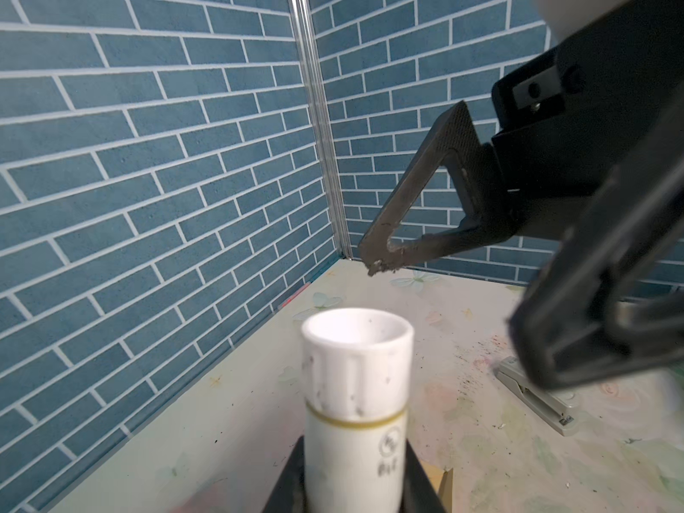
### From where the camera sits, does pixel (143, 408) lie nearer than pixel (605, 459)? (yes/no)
No

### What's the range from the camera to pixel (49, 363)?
Approx. 0.393 m

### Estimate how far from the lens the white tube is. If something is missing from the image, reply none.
Approx. 0.054 m

